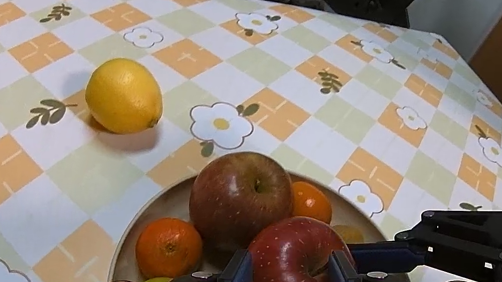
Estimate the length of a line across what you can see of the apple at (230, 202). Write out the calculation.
True size ≈ 6.5 cm
Opposite edges: (196, 228), (281, 166)
Size in the image = √((281 − 196)² + (228 − 166)²) = 105 px
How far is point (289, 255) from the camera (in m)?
0.159
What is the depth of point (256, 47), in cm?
42.1
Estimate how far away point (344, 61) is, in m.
0.465
